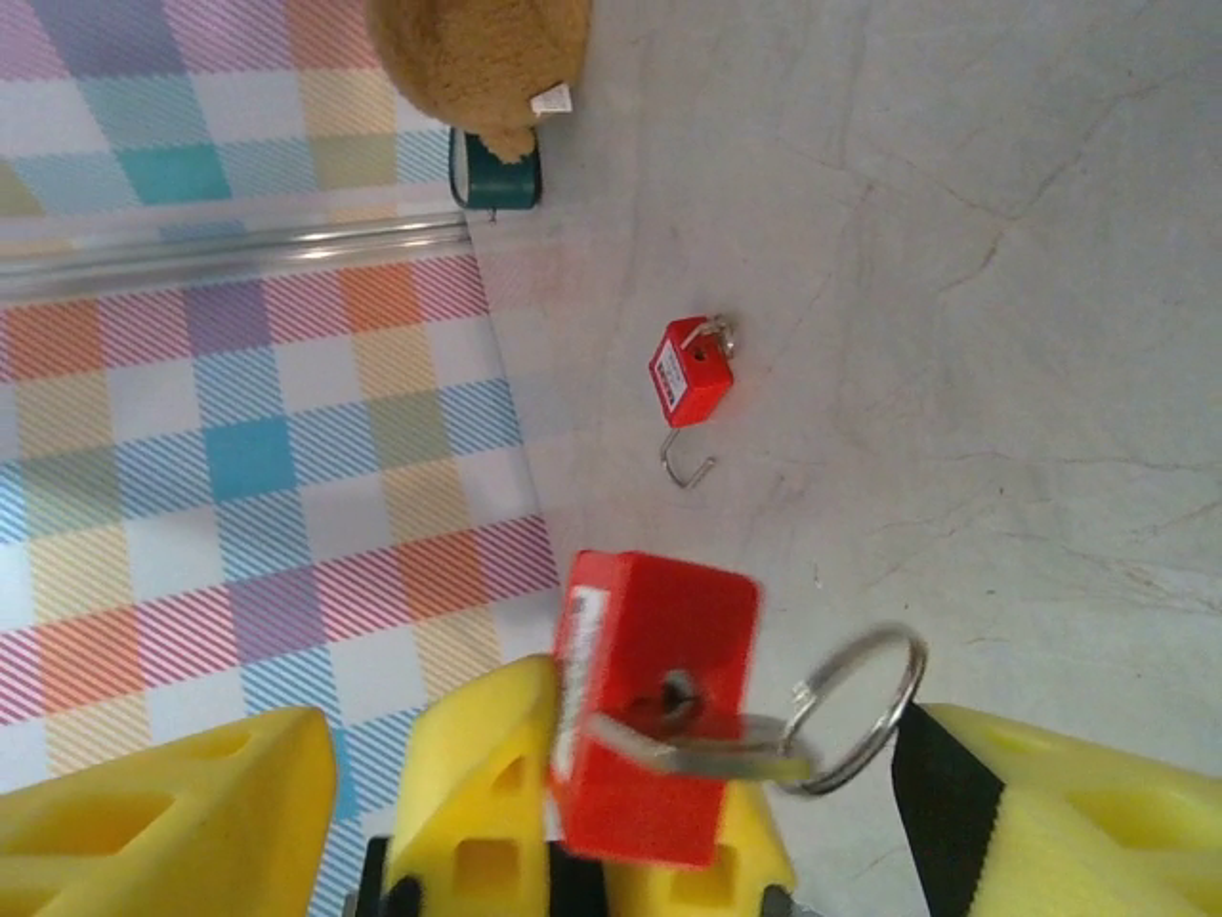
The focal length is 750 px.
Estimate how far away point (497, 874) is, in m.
0.12
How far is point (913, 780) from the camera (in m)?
0.09
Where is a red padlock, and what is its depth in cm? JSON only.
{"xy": [646, 621], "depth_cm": 11.2}
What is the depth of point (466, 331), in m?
0.93
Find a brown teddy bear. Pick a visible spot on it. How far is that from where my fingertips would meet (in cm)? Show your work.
Where the fingertips would meet: at (614, 744), depth: about 9.3 cm
Brown teddy bear: at (468, 62), depth: about 42.5 cm
Forward = object depth - fingertip depth = 42.5 - 9.3 = 33.2 cm
Right of the fingertips: about -7.8 cm
Down from the fingertips: about -26.3 cm
Distance = sqrt(forward^2 + right^2 + down^2) = sqrt(33.2^2 + (-7.8)^2 + (-26.3)^2) = 43.1 cm
